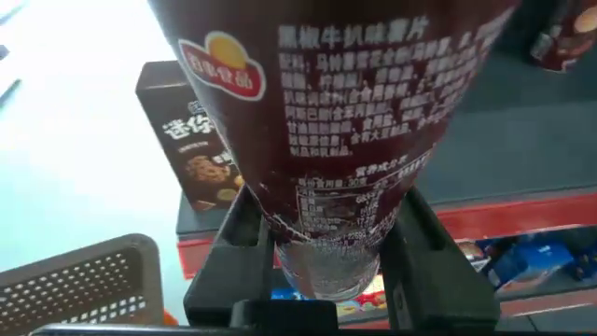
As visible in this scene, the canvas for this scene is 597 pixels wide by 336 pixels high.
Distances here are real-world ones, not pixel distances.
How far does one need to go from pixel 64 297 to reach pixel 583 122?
2.163ft

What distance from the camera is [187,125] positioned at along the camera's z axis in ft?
0.761

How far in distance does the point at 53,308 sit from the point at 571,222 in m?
0.590

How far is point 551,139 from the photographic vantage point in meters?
0.369

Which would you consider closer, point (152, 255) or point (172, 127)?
point (172, 127)

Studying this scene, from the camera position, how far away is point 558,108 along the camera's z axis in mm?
406

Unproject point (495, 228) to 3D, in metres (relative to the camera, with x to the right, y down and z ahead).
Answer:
(0.224, 0.063, 0.342)

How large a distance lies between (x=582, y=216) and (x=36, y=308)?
2.009ft

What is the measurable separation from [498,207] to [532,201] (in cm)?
3.5

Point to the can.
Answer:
(354, 121)

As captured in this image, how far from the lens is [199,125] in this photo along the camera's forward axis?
233mm

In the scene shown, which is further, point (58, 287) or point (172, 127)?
point (58, 287)

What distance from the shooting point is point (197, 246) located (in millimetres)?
284

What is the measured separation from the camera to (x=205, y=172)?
10.59 inches

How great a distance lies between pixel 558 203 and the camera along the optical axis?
1.071 feet

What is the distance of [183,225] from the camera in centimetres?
29.1

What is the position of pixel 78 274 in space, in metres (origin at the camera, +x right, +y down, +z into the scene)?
(-0.237, 0.111, 0.326)
